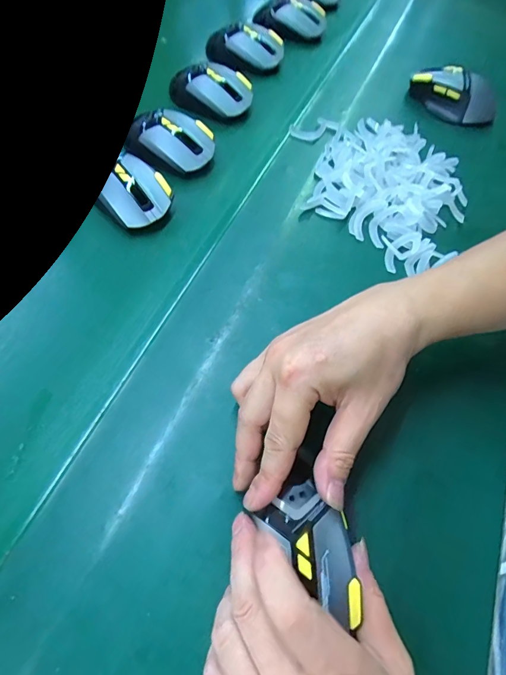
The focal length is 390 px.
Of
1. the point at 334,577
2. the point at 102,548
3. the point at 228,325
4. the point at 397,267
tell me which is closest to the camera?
the point at 334,577

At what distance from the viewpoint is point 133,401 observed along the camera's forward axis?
0.306 m

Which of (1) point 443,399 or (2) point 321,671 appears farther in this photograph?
(1) point 443,399

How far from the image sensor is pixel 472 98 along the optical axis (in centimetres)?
53.8

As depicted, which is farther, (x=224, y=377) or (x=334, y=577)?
(x=224, y=377)

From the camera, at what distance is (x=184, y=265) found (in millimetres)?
390

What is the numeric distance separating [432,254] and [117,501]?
351mm

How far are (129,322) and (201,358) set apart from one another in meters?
0.081

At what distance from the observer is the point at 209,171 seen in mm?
456

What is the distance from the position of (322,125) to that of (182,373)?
0.382 meters

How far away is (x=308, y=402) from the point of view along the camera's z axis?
232 mm

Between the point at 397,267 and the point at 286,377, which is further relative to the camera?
the point at 397,267

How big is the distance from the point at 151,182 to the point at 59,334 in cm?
18.0

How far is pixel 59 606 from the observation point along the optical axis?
240 millimetres

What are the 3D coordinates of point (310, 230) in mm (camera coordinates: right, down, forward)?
(61, -112, 407)

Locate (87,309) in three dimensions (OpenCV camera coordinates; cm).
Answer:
(-15.1, -2.5, 35.4)

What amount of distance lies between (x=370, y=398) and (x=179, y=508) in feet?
0.492

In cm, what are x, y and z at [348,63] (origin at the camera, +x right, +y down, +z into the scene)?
(15.9, -45.3, 64.1)

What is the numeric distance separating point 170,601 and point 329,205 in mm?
378

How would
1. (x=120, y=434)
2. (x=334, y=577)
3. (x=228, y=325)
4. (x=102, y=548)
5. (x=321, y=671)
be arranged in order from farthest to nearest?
(x=228, y=325), (x=120, y=434), (x=102, y=548), (x=334, y=577), (x=321, y=671)

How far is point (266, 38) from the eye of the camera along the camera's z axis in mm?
579

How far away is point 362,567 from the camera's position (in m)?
0.242

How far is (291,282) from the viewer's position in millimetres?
372
